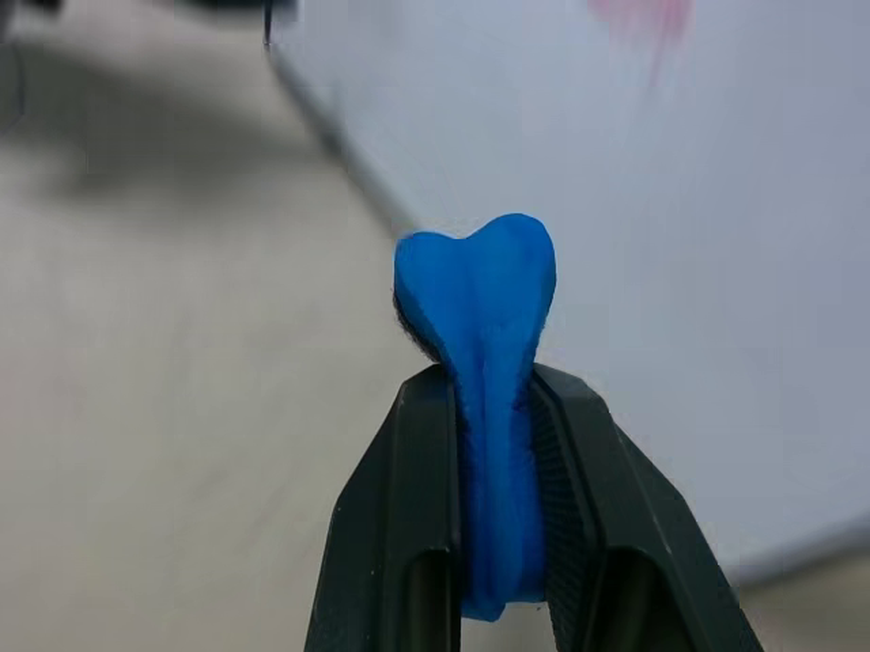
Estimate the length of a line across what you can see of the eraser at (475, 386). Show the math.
Real size ≈ 6.7 cm
Endpoints: (475, 231), (475, 618)
Size in the image = 618 - 231 = 387 px
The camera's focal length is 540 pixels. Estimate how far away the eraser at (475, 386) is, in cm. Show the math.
Distance = focal length * real size / size in the image = 540 * 6.7 / 387 = 9.3 cm
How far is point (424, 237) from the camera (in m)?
0.105
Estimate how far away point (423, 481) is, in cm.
6.3
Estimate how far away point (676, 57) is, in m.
0.143
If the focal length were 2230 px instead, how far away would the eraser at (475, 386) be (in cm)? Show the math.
Distance = focal length * real size / size in the image = 2230 * 6.7 / 387 = 38.6 cm
